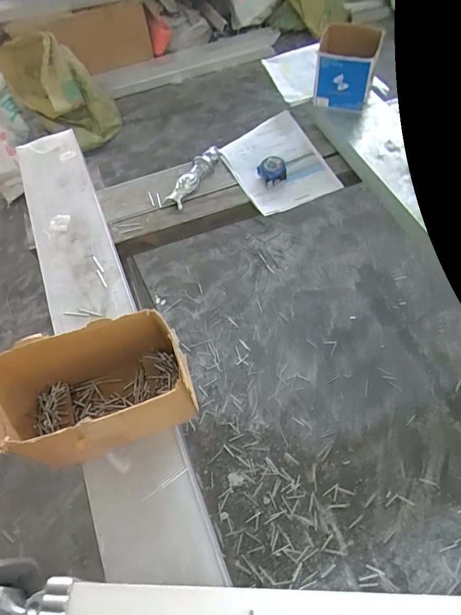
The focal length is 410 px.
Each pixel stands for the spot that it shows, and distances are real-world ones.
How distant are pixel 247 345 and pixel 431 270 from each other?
0.756 metres

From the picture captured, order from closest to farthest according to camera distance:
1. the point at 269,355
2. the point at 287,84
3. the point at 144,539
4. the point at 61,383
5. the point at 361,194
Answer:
the point at 144,539, the point at 61,383, the point at 287,84, the point at 269,355, the point at 361,194

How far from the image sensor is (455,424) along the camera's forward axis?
47.46 inches

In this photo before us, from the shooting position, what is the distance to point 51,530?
113.5 cm

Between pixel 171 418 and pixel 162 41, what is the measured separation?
2439 mm

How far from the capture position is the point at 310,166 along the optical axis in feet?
3.172

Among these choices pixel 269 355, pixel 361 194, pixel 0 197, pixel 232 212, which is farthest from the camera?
pixel 0 197

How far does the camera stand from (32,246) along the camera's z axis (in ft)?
2.965

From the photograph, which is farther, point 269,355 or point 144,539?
point 269,355

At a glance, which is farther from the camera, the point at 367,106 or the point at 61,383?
the point at 367,106

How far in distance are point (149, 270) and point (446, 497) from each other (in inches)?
47.50

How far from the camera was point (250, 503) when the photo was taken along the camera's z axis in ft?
3.757

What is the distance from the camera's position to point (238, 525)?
3.663 feet

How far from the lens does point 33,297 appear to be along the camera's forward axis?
1.550 meters

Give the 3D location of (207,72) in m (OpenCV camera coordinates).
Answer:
(-0.129, -1.296, 2.243)

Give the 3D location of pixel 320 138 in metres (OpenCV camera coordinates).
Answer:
(0.231, -0.433, 1.043)

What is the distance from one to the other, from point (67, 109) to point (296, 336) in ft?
4.949

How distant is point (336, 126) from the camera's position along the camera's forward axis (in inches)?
40.22

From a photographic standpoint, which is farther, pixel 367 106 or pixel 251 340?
pixel 251 340

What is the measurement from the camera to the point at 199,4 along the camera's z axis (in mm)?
2259

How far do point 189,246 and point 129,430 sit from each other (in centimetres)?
111.2

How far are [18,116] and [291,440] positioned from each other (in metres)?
1.790

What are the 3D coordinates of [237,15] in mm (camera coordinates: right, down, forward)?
(40, -1640, 2285)
